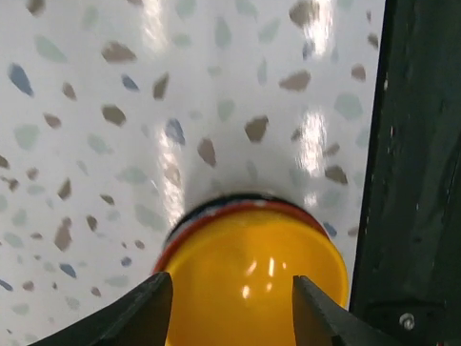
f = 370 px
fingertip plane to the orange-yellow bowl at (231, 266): 3.0 inches
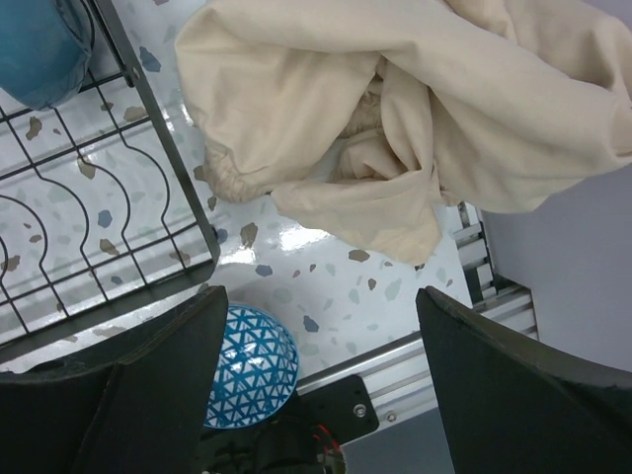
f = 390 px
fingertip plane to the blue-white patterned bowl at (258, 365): 2.7 inches
